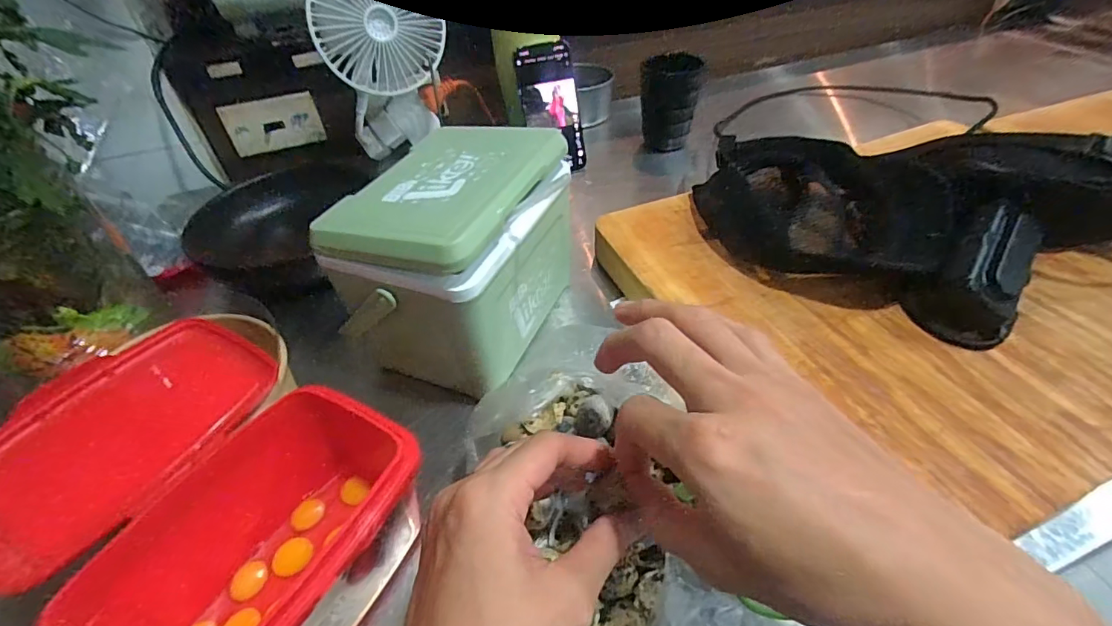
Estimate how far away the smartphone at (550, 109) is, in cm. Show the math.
Opposite edges: (551, 42), (571, 171)
Actual size across the view ≈ 16.4 cm
Size in the image = sqrt((571 - 551)^2 + (171 - 42)^2) = 131 px
Focal length ≈ 500 px
Distance = focal length * actual size / size in the image = 500 * 16.4 / 131 = 62.6 cm
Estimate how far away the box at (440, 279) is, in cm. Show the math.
Opposite edges: (476, 127), (476, 399)
Actual size across the view ≈ 21.8 cm
Size in the image = 399 - 127 = 272 px
Distance = focal length * actual size / size in the image = 500 * 21.8 / 272 = 40.1 cm
